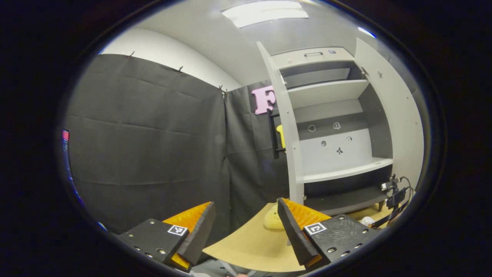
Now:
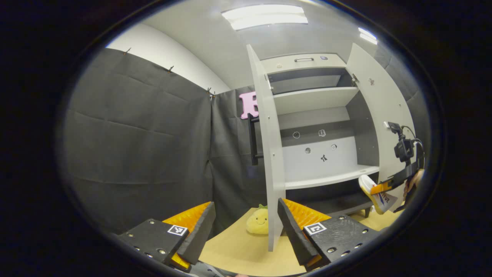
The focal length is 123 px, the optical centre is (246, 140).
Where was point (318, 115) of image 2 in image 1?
[332, 109]
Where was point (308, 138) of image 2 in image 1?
[323, 131]
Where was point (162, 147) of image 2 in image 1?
[178, 146]
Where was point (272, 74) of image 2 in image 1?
[284, 69]
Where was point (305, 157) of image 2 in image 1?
[321, 150]
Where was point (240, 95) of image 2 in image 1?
[253, 91]
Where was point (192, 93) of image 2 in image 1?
[204, 91]
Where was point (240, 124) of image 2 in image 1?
[255, 119]
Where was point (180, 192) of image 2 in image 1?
[198, 189]
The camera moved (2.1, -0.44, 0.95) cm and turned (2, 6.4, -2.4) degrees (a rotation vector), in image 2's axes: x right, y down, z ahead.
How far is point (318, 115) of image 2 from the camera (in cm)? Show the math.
Match in image 1: (332, 109)
Lens distortion: too large to triangulate
Depth: about 69.2 cm
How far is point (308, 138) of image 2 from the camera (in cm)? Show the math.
Match in image 1: (323, 131)
Lens distortion: too large to triangulate
Depth: about 70.8 cm
